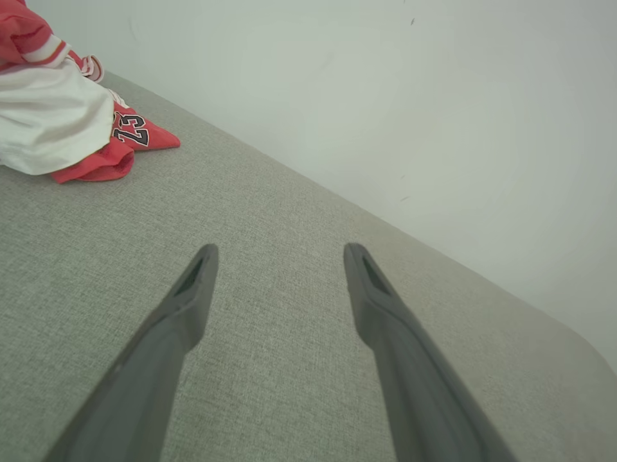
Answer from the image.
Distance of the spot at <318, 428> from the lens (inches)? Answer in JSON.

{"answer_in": 7.3}

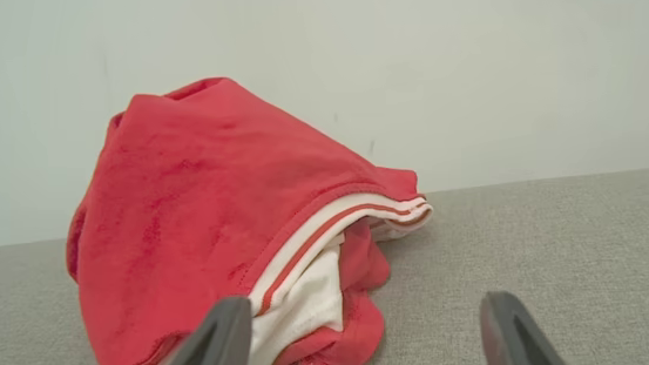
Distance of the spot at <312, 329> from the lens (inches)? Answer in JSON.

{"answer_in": 9.8}

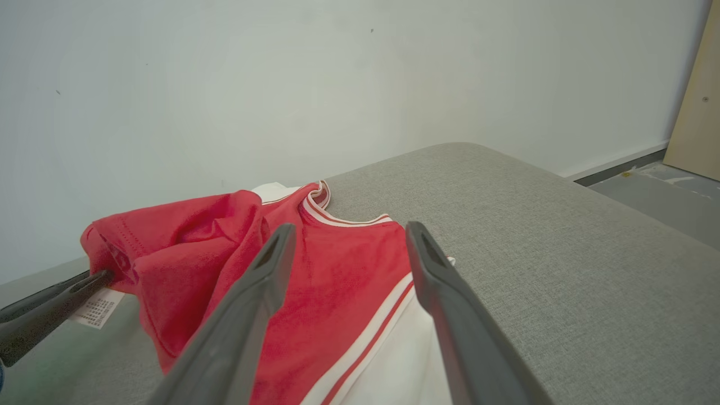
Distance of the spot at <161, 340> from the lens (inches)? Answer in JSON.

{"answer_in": 7.2}

